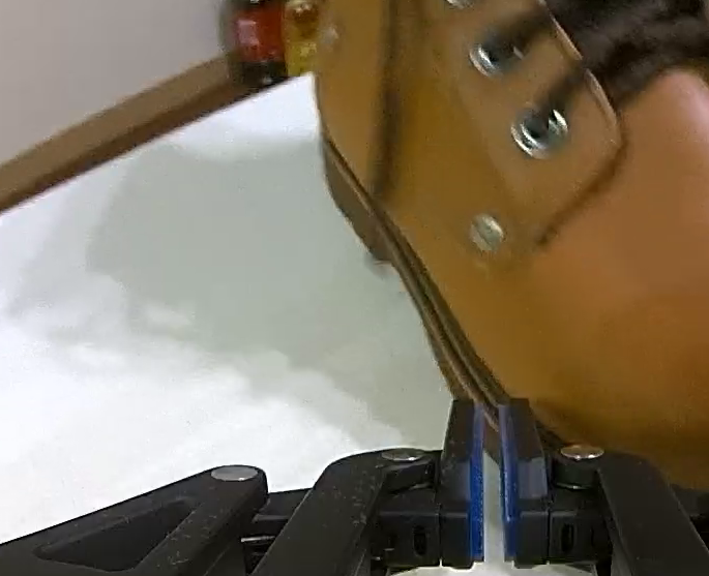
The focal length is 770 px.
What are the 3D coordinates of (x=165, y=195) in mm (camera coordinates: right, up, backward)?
(-85, 39, -336)

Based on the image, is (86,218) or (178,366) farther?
(86,218)

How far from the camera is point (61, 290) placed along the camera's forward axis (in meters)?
0.296

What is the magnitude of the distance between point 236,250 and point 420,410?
0.353ft

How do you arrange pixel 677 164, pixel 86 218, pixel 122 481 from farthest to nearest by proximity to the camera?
pixel 86 218, pixel 122 481, pixel 677 164

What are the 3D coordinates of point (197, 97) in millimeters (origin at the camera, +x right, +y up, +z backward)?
(-454, 527, -2122)

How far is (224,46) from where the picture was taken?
2134 millimetres

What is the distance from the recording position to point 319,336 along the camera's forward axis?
0.260 meters

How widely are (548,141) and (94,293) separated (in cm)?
19.1

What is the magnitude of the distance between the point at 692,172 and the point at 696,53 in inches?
1.32

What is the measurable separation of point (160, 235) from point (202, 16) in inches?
75.02

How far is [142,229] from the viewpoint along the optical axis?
1.046 ft

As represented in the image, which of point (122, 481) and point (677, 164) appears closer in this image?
point (677, 164)

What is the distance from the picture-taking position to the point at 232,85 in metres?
2.159

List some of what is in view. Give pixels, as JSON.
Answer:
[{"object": "tan leather boot", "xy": [647, 271]}]

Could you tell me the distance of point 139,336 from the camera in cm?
27.0

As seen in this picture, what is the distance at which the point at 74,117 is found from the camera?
190.0cm

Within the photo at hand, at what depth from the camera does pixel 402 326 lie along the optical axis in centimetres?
25.9
